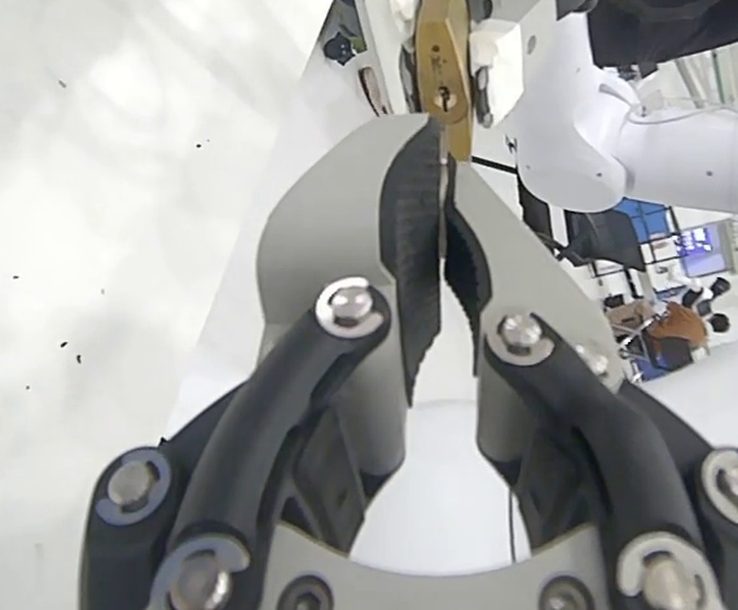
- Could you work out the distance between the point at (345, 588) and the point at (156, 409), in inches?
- 11.2 inches.
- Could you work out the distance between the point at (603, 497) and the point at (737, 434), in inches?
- 11.7 inches.
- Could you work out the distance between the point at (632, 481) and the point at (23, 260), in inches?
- 10.9 inches.
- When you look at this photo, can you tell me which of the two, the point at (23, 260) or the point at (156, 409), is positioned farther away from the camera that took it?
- The point at (156, 409).
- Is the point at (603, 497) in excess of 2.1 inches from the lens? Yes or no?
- Yes.
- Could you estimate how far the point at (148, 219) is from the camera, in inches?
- 13.6 inches.
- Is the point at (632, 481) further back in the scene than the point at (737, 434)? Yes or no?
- No.
